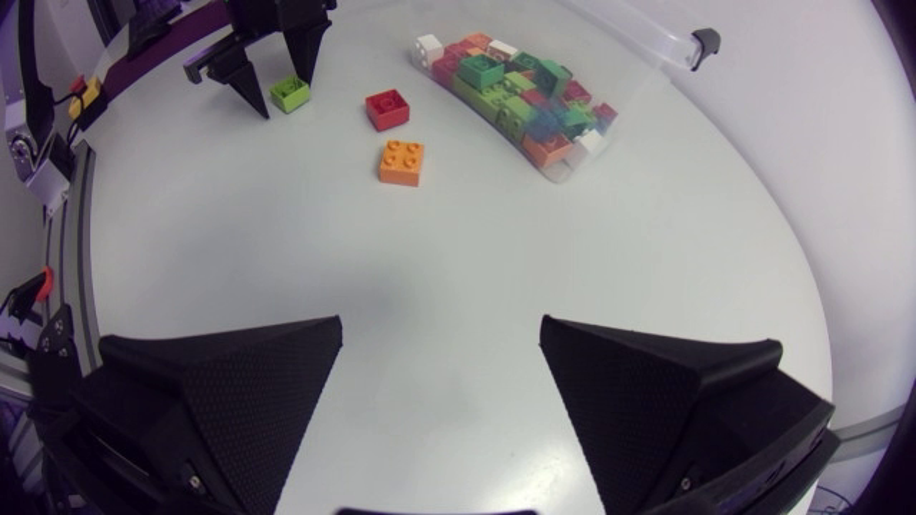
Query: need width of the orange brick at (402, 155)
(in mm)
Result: 31 mm
